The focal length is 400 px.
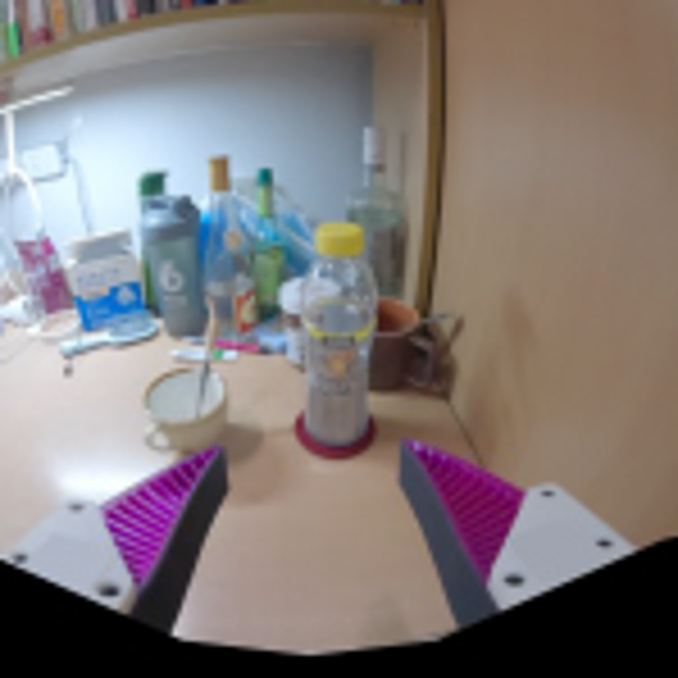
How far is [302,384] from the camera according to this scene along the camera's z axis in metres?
0.542

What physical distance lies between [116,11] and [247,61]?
14.60 inches

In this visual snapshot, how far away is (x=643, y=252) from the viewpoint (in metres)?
0.185

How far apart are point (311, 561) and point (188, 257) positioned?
1.462 ft

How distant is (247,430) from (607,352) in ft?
1.272

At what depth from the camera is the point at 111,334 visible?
58.7 cm

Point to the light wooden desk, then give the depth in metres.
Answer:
(29, 461), 0.360 metres

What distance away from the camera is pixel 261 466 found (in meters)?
0.417

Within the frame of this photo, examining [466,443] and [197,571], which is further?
[466,443]

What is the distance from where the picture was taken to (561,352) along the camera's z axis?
0.285 meters

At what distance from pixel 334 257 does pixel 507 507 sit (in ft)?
0.898

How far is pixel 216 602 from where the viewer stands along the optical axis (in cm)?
27.3

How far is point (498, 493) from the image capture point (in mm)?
105

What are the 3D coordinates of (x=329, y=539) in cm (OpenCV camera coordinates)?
(-0.6, 19.1, 34.3)

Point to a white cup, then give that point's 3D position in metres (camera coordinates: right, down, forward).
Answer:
(188, 389), at (-0.175, 0.062, 0.444)

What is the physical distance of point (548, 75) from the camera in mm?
226

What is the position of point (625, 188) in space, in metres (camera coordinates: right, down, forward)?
(0.186, -0.087, 0.189)

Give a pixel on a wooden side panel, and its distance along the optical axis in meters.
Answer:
(621,152), 0.183 meters

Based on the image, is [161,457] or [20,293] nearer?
[161,457]

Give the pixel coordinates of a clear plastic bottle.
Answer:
(339, 343)
